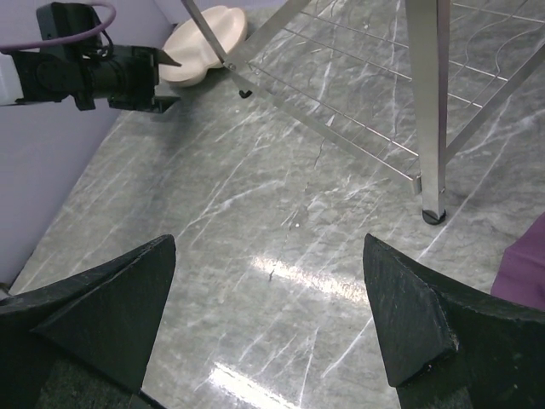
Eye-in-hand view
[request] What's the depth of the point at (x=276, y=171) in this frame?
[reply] About 0.480m.
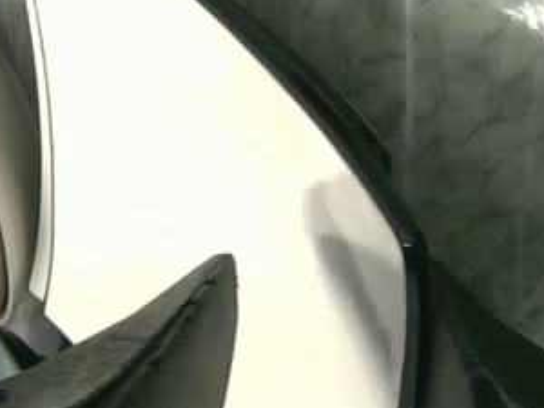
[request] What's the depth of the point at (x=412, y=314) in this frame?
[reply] About 0.141m.
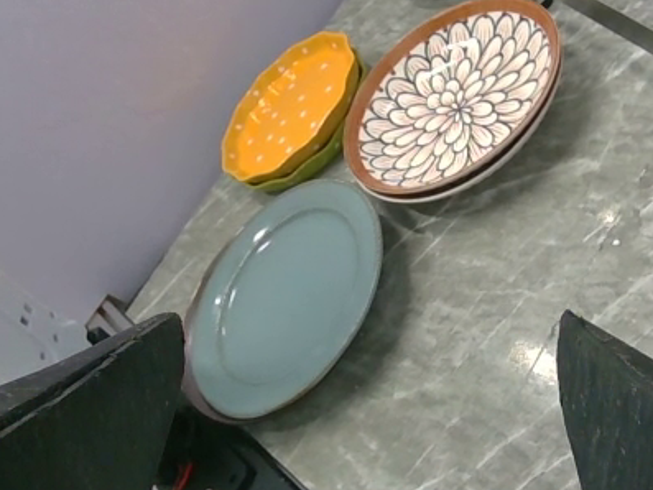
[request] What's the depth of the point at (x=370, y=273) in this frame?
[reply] About 0.491m.
